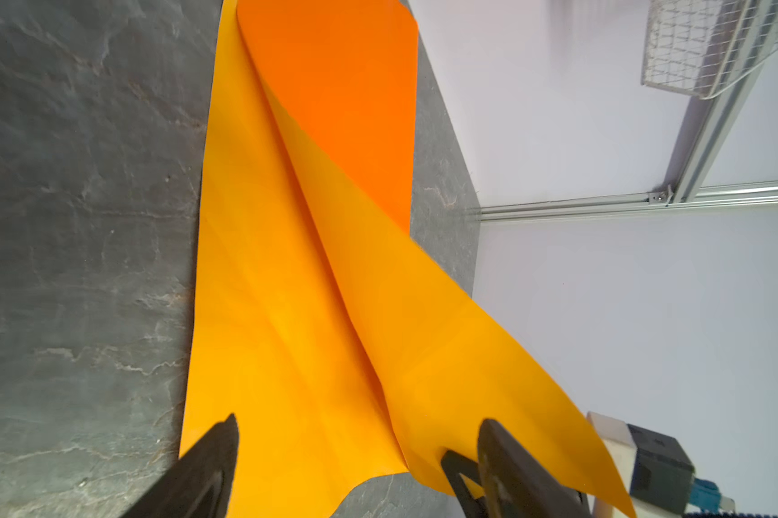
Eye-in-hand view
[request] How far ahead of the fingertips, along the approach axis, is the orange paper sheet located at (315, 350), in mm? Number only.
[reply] 149
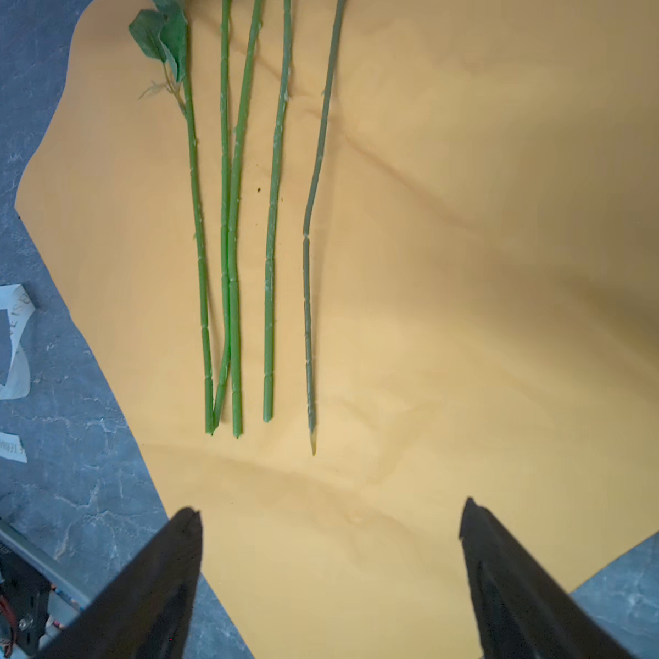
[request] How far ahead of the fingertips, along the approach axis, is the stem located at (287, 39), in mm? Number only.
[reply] 244
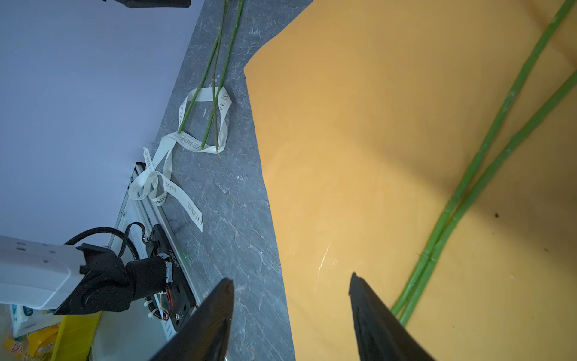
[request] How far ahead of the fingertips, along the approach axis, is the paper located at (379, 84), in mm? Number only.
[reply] 157
